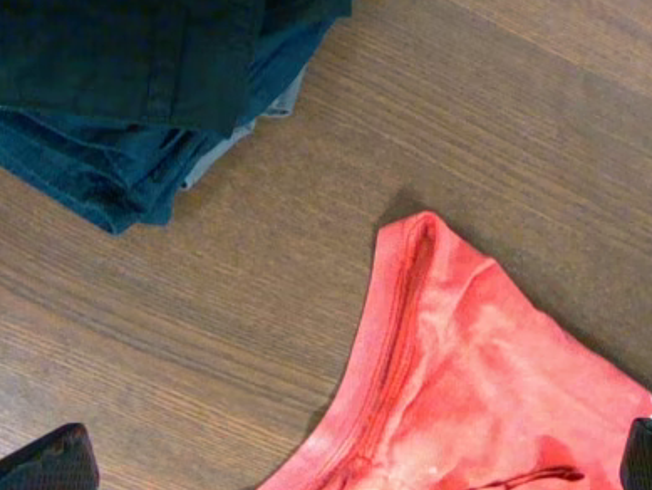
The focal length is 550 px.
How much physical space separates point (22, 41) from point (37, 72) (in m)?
0.015

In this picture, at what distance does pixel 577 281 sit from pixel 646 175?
86mm

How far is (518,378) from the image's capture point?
29.7 cm

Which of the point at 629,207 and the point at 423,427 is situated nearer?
the point at 423,427

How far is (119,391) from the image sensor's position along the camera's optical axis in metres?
0.293

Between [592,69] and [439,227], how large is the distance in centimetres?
15.4

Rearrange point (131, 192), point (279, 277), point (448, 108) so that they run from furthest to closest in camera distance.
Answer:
point (448, 108) > point (279, 277) > point (131, 192)

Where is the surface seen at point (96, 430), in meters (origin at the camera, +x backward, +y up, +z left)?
(-0.290, -0.097, 0.120)

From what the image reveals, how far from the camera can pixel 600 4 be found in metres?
0.352

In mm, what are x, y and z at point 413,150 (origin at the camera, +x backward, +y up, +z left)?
(-326, 57, -53)

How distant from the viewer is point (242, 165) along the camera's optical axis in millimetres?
317

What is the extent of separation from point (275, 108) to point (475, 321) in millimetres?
165

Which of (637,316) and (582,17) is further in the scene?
(582,17)

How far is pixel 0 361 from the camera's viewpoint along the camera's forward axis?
292mm

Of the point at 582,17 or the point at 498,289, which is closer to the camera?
the point at 498,289

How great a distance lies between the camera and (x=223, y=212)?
31.2 centimetres

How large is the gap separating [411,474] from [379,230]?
0.445ft

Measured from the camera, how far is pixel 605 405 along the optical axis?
0.970 feet

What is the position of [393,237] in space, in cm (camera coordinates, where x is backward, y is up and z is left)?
(-31.1, 0.4, -3.9)

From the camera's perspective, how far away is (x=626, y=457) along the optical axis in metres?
0.092

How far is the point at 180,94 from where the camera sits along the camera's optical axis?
0.252 metres

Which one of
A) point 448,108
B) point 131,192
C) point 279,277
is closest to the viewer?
point 131,192

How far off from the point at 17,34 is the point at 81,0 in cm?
3.3
